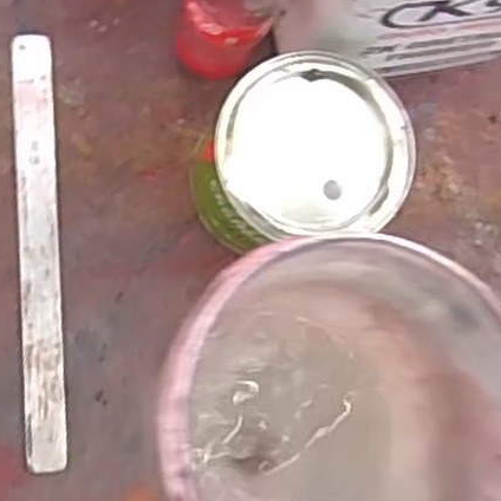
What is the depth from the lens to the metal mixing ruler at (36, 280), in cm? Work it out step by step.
Opposite edges: (30, 34), (47, 474)
True size across the line of sight ~ 28.9 cm
Size in pixels = sqrt((47 - 30)**2 + (474 - 34)**2) = 440 px
Focal length ~ 870 px
Depth = focal length * true size / size in pixels = 870 * 28.9 / 440 = 57.1 cm
